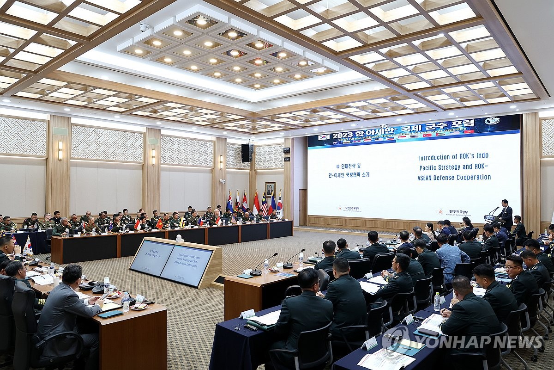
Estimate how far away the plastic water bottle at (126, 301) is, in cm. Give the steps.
Endpoints: (125, 292), (125, 312)
Real span ≈ 19.7 cm
Span in pixels = 312 - 292 = 20 px
Focal length ≈ 360 px
Depth = focal length * real span / span in pixels = 360 * 19.7 / 20 = 354.6 cm
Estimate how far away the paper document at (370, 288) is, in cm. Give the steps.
Endpoints: (359, 282), (379, 289)
Real span ≈ 26.1 cm
Span in pixels = sqrt((379 - 359)^2 + (289 - 282)^2) = 21 px
Depth = focal length * real span / span in pixels = 360 * 26.1 / 21 = 447.4 cm
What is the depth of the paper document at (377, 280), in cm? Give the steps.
Endpoints: (370, 278), (388, 282)
Real span ≈ 24.1 cm
Span in pixels = sqrt((388 - 370)^2 + (282 - 278)^2) = 18 px
Depth = focal length * real span / span in pixels = 360 * 24.1 / 18 = 482.0 cm
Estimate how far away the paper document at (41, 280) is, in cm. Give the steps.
Endpoints: (31, 278), (53, 275)
Real span ≈ 27.9 cm
Span in pixels = sqrt((53 - 31)^2 + (278 - 275)^2) = 22 px
Depth = focal length * real span / span in pixels = 360 * 27.9 / 22 = 456.5 cm
